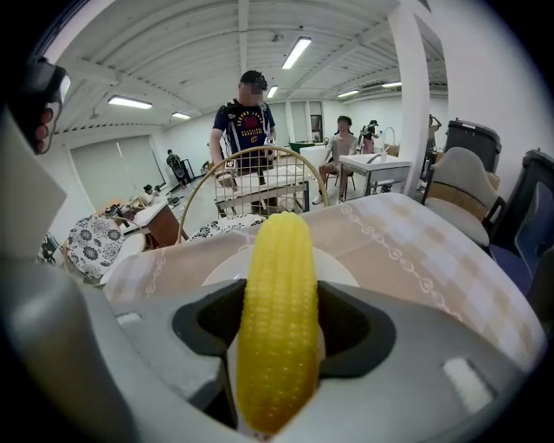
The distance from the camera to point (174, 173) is 3.84 m.
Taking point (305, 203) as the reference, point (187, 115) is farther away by 2.12 m.
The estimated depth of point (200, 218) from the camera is 2.22 m.
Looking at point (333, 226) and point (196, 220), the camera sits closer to point (333, 226).
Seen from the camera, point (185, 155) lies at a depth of 4.52 m.
